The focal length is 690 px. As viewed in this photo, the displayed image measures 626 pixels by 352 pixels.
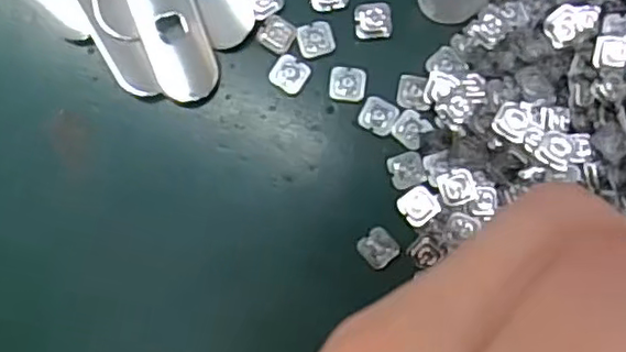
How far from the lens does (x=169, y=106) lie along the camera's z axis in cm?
20.8

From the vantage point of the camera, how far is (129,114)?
0.684 feet

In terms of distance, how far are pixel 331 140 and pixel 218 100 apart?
36 millimetres

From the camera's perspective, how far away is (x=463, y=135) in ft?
0.66

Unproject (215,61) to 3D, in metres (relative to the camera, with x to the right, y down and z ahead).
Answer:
(-0.029, -0.034, 0.208)

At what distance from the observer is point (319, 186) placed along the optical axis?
0.21 metres

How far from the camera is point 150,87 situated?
0.680 feet

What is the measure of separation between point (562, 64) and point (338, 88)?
0.215 ft

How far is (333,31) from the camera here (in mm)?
209

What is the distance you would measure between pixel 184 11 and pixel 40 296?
96mm

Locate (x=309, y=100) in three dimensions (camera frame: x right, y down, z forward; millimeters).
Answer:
(-1, -23, 209)

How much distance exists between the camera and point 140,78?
0.21 meters

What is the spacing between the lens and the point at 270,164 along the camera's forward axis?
20.9cm

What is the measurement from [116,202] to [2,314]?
0.153ft

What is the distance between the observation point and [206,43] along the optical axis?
0.681ft

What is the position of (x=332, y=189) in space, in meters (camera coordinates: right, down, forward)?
(0.006, 0.004, 0.208)

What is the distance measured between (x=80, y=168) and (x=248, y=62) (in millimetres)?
60

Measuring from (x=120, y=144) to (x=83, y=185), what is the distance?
1.7 cm
